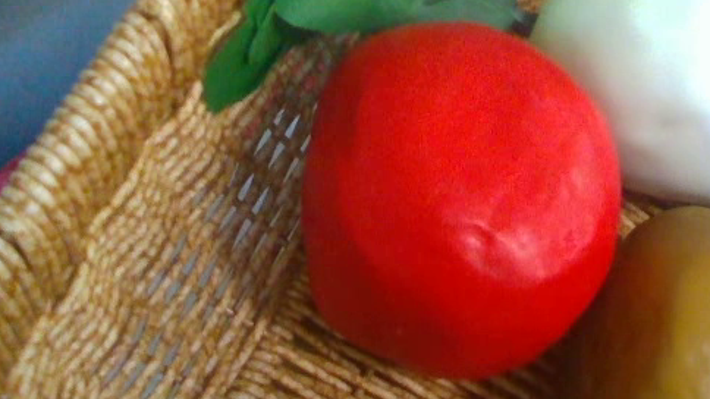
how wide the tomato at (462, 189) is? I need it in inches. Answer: 2.6 in
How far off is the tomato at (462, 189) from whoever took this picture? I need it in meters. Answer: 0.166 m
